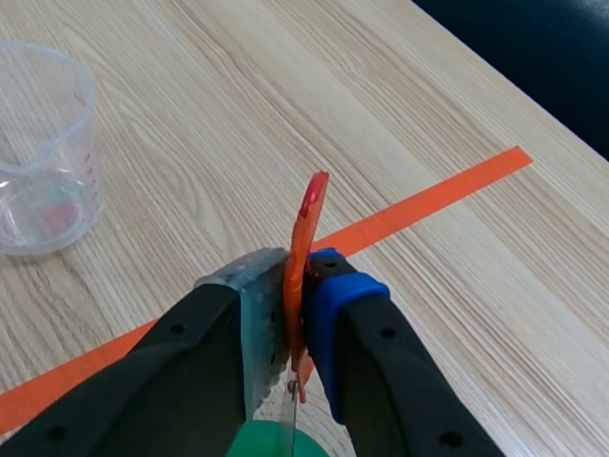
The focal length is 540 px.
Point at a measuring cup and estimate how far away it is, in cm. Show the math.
Position in the image: (0, 109)
Opposite edges: (2, 41), (2, 251)
Size in pixels = 251 - 41 = 210 px
Real size ~ 11.1 cm
Distance from the camera = focal length * real size / size in pixels = 540 * 11.1 / 210 = 28.5 cm
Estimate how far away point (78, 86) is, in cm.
28.4
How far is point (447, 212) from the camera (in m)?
0.38
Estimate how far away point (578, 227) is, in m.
0.40
